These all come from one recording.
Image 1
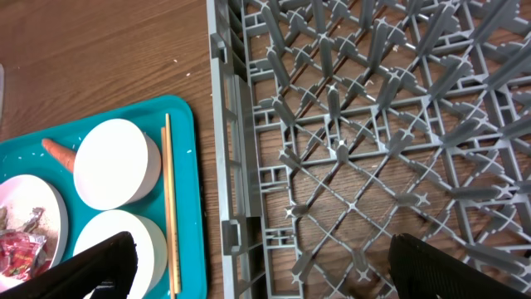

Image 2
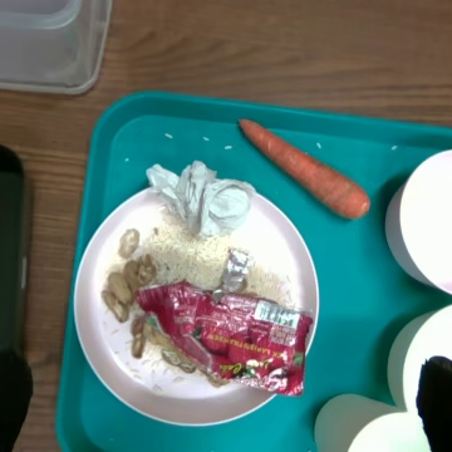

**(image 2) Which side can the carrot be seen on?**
right

